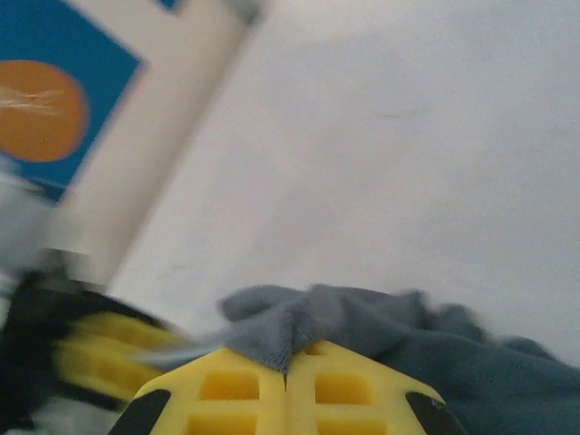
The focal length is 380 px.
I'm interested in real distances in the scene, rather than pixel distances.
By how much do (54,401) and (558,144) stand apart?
365 mm

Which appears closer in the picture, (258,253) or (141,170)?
(258,253)

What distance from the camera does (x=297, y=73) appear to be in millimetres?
586

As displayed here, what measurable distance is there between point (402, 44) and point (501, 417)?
0.411 m

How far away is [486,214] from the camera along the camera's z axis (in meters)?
0.309

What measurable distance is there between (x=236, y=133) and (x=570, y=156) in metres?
0.463

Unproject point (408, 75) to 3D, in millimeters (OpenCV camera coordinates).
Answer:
(136, -164, 433)

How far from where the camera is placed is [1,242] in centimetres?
12.8

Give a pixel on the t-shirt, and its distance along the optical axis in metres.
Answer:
[292, 326], 0.082 metres

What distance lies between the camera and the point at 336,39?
55.8cm

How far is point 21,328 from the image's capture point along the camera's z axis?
153mm

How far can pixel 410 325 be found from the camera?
0.275 metres

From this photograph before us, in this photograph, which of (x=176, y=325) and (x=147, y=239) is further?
(x=147, y=239)

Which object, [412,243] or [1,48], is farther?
[1,48]

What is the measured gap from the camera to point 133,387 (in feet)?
0.522

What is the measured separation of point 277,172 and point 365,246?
188 millimetres

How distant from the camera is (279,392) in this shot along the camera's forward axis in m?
0.064

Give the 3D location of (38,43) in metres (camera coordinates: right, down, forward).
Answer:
(-0.401, -0.278, 0.581)
